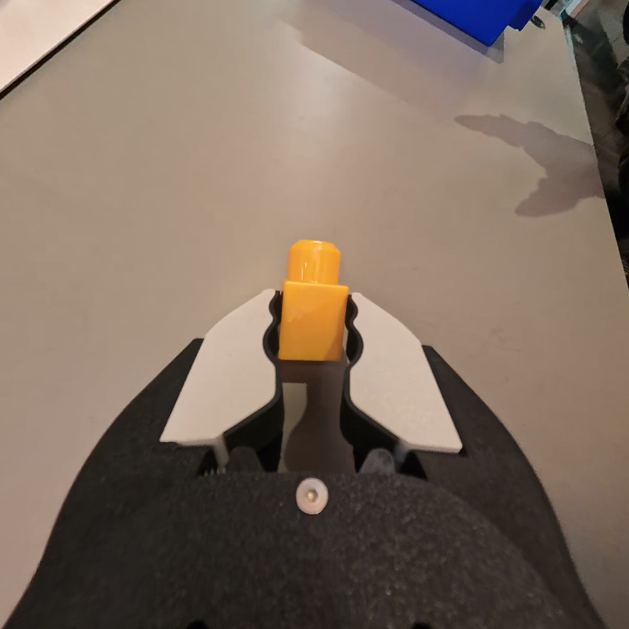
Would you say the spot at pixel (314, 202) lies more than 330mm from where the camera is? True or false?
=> False.
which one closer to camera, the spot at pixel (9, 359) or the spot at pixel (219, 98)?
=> spot at pixel (9, 359)
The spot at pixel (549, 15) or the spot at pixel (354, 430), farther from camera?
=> spot at pixel (549, 15)
